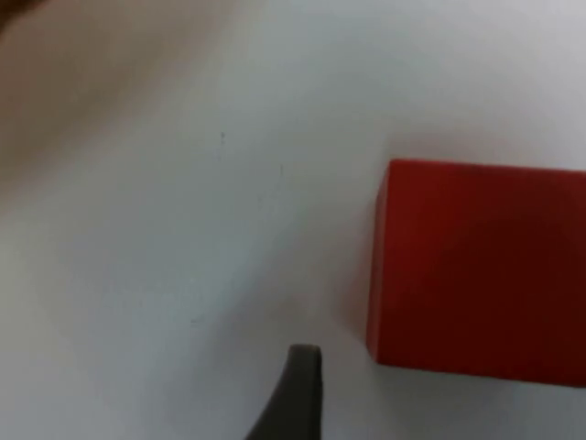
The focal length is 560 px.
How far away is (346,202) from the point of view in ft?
0.61

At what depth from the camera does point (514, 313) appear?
12.5 centimetres

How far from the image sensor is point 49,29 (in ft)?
0.67

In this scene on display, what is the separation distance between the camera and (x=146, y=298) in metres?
0.18

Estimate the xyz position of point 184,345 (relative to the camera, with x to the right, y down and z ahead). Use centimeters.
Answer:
(-3.5, 3.5, 18.1)

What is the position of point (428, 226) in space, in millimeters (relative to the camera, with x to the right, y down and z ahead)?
(32, -2, 131)

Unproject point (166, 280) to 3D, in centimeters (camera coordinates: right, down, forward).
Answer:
(-4.2, 1.5, 18.5)

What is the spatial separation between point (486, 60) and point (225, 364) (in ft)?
0.44

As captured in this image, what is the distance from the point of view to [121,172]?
193mm

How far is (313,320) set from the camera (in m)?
0.18

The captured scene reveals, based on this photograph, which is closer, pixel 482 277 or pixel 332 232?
pixel 482 277

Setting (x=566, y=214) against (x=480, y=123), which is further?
(x=480, y=123)

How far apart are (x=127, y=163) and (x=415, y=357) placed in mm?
120

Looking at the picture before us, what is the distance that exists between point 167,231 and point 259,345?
49mm

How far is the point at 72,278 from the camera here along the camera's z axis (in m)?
0.19

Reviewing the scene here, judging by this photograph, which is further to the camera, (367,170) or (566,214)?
(367,170)

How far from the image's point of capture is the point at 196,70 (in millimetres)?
197

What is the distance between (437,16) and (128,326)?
148 millimetres

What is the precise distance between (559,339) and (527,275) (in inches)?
0.60

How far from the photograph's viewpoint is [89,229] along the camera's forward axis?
0.19 meters

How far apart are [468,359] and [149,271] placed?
0.11 m
